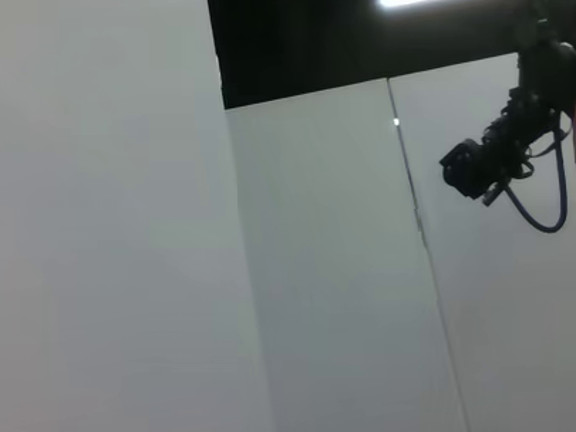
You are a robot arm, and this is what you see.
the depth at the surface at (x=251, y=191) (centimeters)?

158.9 cm

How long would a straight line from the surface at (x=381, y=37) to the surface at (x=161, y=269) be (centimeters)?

411.7 cm

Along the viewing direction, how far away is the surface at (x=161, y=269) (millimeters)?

928 mm

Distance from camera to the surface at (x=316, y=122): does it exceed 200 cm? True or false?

false

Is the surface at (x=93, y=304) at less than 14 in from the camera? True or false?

false

